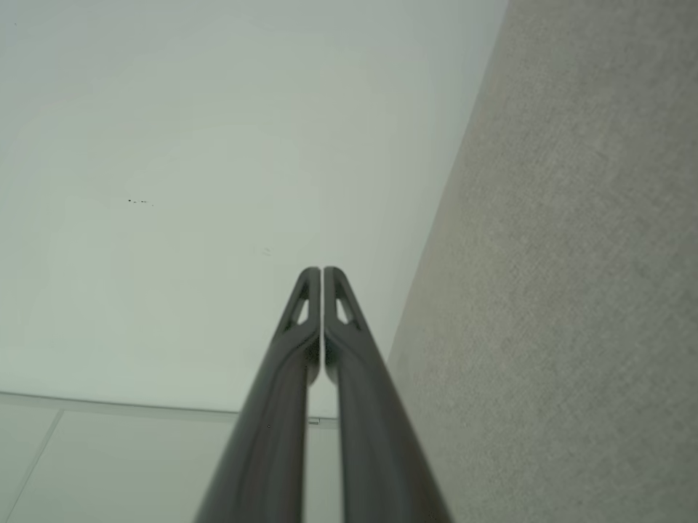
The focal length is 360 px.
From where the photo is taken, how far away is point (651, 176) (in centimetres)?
16.2

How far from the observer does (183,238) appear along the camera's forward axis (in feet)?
2.045

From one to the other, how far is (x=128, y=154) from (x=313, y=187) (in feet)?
1.042

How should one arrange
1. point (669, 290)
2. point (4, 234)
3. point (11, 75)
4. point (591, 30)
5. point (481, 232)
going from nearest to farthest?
point (669, 290)
point (591, 30)
point (481, 232)
point (11, 75)
point (4, 234)

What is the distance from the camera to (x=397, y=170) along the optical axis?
24.53 inches

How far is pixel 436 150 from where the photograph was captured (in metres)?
0.605

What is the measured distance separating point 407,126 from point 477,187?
296mm

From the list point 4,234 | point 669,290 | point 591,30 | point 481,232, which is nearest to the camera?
point 669,290

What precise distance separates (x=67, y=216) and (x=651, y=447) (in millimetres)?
795

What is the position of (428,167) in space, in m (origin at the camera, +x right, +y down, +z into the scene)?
(0.136, -0.163, 0.622)

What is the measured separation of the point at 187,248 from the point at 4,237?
14.38 inches

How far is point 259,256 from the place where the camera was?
678 mm

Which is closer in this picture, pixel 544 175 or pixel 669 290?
pixel 669 290

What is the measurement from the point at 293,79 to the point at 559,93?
0.414 m

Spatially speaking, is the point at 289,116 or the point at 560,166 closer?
the point at 560,166

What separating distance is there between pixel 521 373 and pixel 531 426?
0.104 feet

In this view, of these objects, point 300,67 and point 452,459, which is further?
point 300,67

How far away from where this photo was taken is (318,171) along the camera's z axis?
0.618 m

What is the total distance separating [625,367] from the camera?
0.552ft

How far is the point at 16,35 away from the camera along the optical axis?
1.450ft

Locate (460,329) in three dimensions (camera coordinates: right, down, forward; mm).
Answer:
(101, 61, 332)

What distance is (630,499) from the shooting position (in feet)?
0.531

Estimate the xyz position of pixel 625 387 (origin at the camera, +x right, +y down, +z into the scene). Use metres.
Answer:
(0.125, 0.057, 0.167)
